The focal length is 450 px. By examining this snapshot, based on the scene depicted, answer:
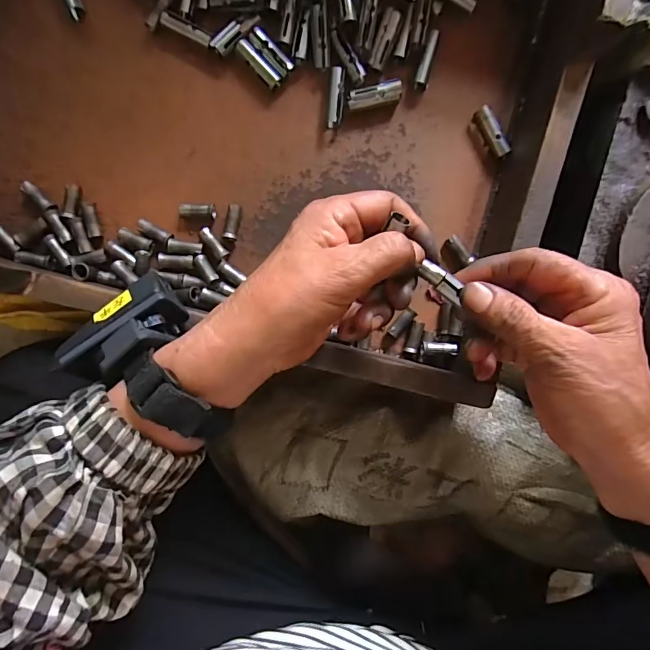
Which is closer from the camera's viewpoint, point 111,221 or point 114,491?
point 114,491

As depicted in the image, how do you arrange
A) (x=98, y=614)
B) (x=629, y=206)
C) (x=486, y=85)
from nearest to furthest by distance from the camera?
(x=98, y=614) → (x=629, y=206) → (x=486, y=85)

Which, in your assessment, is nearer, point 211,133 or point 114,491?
point 114,491

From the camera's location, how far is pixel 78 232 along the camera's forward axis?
319 millimetres

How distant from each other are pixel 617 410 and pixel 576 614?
0.376m

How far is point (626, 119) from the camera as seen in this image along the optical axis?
1.008ft

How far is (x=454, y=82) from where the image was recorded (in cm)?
33.7

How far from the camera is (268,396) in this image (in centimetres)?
34.3

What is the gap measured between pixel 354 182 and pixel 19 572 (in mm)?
307

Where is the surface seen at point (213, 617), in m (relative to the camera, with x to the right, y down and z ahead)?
(-0.086, 0.227, 0.332)

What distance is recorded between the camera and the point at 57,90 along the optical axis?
12.80 inches

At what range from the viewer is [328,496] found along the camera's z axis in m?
0.342

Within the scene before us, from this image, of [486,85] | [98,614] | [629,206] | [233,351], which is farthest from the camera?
[486,85]

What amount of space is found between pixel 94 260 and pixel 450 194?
0.263 m

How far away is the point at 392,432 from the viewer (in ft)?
1.118

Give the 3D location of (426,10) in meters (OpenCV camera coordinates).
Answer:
(0.068, -0.209, 0.312)

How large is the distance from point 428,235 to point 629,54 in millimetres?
198

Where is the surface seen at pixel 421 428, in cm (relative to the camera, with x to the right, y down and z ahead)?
(7.4, 8.1, 34.3)

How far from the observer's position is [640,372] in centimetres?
21.1

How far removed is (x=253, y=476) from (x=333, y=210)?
211 mm

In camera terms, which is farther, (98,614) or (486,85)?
(486,85)

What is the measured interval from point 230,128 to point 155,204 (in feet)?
0.254

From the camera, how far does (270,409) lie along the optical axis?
339mm
